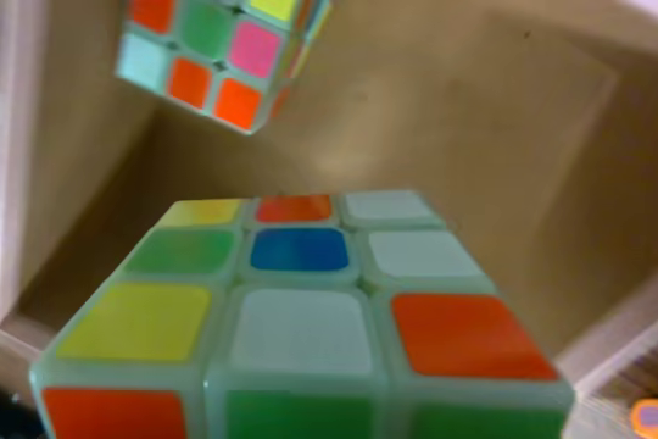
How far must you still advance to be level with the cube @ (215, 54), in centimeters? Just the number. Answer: 7.5
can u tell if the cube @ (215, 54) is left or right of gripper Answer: left
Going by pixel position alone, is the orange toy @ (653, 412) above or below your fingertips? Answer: Below.
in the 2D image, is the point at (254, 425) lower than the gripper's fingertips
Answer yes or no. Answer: Yes.
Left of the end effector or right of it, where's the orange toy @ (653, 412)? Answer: right
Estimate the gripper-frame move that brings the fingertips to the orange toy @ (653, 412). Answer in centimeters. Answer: right: 20.5, down: 11.9, forward: 8.5
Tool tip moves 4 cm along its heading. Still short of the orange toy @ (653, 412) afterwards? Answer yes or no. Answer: Yes.
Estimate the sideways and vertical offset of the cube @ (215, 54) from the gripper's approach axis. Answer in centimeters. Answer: left: 2.5, up: 6.6
